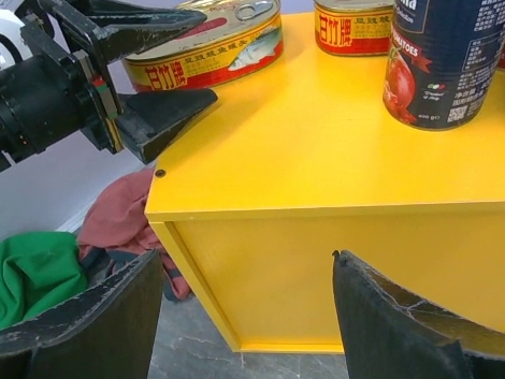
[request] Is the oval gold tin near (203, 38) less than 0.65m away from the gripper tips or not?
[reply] yes
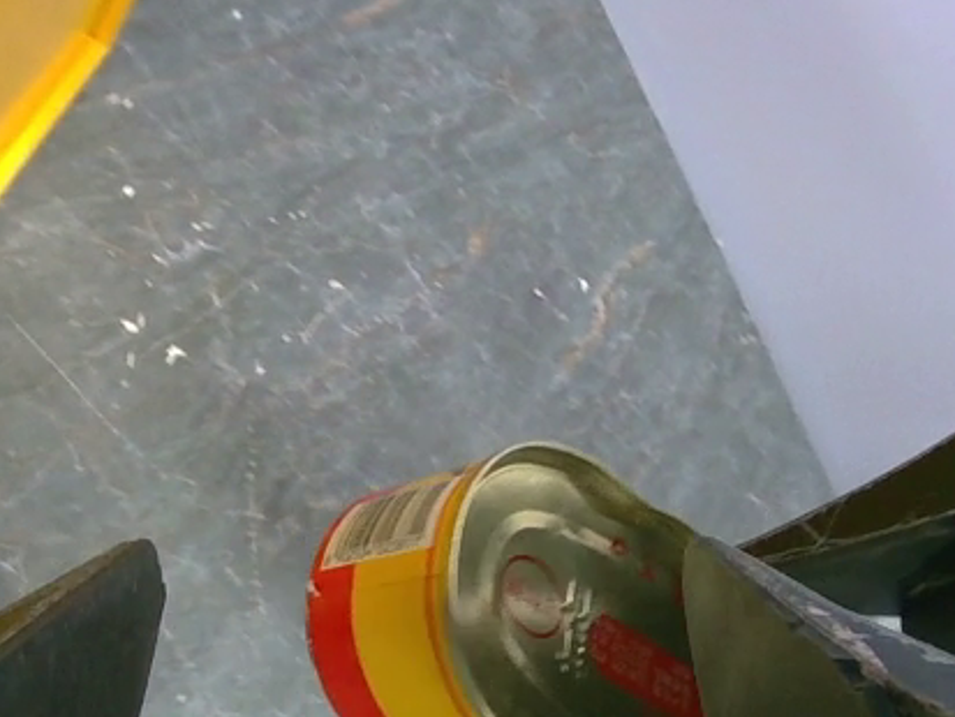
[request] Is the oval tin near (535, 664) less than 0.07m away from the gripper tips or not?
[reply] yes
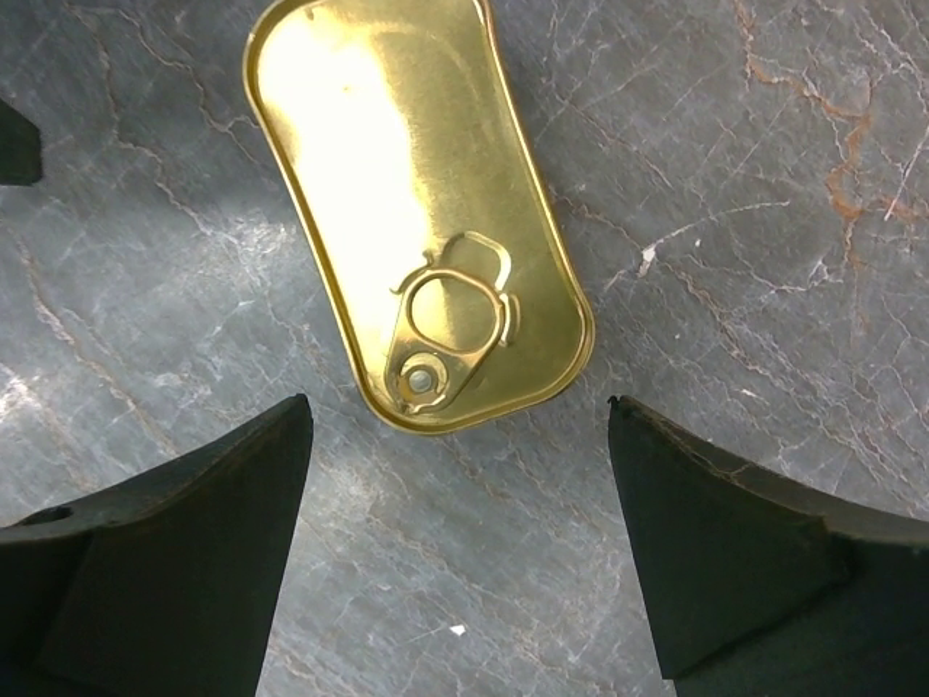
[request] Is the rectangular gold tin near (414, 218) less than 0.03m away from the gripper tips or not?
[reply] no
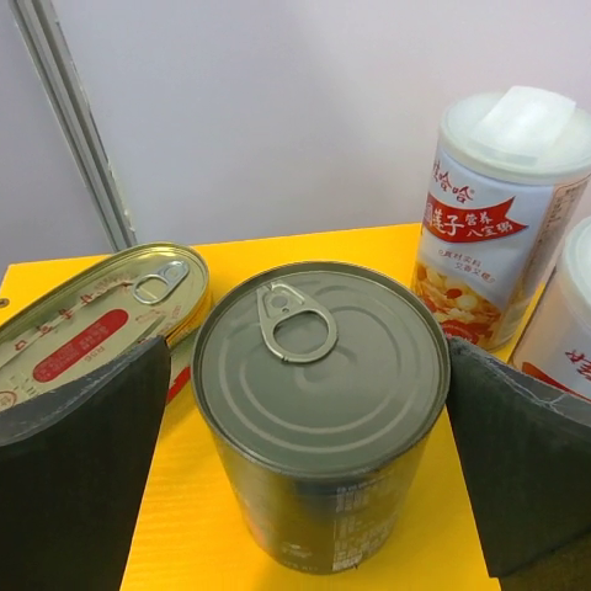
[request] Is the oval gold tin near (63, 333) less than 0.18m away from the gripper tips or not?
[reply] yes
